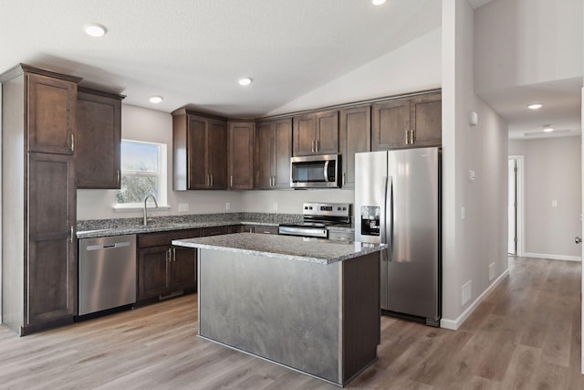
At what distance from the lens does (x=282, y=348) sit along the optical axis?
284 centimetres

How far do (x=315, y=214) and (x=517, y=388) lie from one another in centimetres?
331

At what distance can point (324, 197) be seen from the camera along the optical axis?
5.49 metres

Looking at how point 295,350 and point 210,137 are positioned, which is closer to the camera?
point 295,350

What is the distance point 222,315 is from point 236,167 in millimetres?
2863

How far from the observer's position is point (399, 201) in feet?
12.8

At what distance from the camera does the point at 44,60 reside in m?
3.52

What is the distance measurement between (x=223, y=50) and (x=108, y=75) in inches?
47.7

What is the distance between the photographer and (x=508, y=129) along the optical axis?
620cm

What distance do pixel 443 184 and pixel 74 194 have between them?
351 cm

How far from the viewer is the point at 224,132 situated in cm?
570

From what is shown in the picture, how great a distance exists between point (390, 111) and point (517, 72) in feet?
4.32

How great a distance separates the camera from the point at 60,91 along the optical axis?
12.0ft

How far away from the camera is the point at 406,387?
253 centimetres

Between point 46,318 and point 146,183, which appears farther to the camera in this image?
point 146,183

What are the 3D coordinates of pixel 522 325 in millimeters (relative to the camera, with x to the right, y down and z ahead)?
(2185, 1237, 3717)

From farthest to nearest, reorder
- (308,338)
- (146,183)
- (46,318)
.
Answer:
(146,183) > (46,318) > (308,338)

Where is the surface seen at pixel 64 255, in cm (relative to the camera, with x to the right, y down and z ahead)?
(-214, 57, 369)

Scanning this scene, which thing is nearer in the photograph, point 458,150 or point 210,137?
point 458,150

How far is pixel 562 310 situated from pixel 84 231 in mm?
5178

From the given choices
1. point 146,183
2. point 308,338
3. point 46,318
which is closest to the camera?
point 308,338

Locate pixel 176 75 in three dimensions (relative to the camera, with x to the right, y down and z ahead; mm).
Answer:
(-1264, -1309, 4293)

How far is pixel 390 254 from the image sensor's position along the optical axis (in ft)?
13.0
